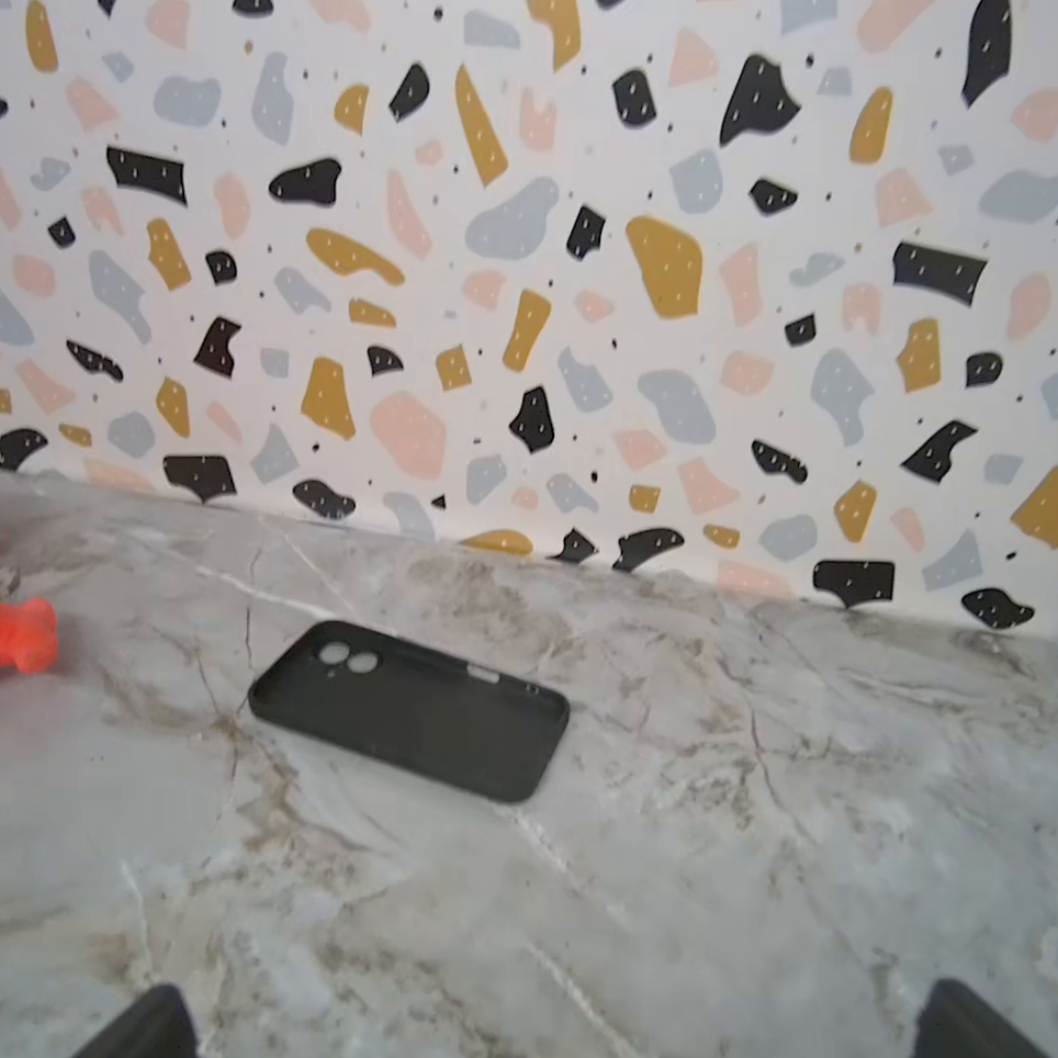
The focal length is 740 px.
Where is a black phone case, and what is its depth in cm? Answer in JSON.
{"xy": [437, 716], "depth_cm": 37.1}
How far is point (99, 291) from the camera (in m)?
0.522
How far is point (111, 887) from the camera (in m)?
0.276
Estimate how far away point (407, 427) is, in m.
0.534
